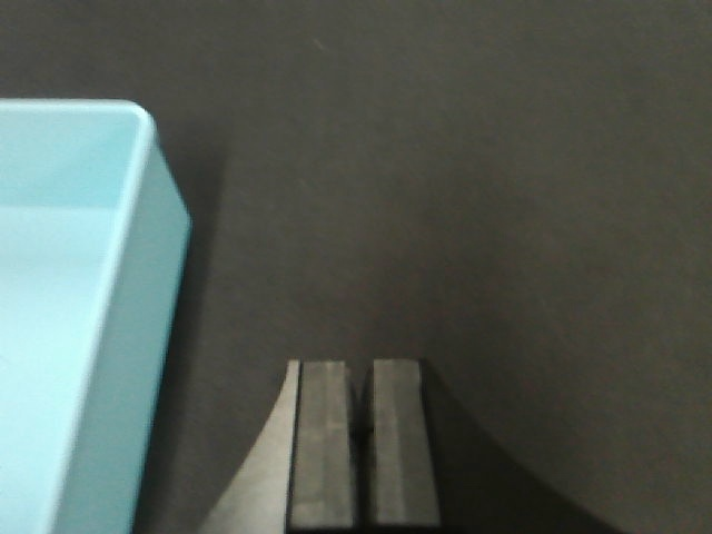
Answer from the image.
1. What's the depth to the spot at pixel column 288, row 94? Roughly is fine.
~40 cm
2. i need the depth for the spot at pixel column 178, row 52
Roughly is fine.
~42 cm
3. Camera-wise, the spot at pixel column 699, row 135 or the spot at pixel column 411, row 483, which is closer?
the spot at pixel column 411, row 483
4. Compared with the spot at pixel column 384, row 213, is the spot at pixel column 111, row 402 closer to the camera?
yes
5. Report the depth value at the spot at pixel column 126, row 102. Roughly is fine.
~41 cm
